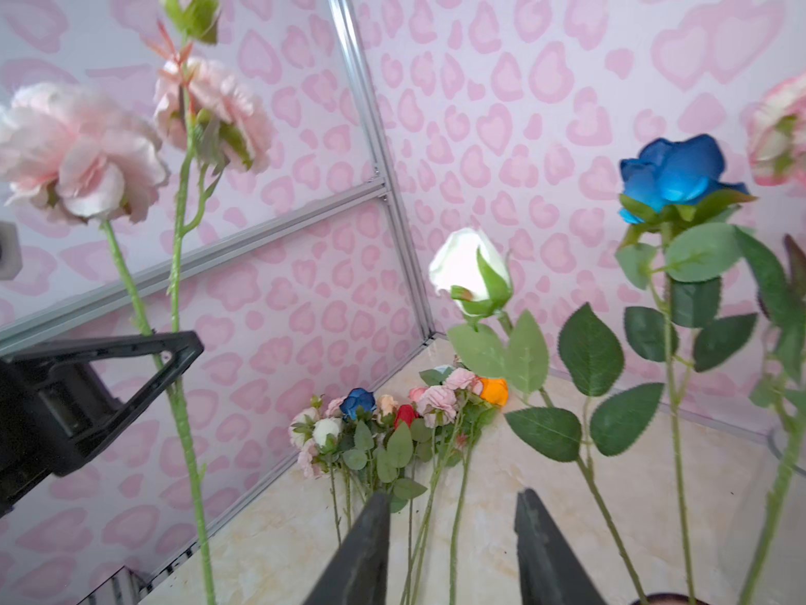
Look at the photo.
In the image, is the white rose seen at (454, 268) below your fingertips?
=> no
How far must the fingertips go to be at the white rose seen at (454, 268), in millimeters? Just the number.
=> 154
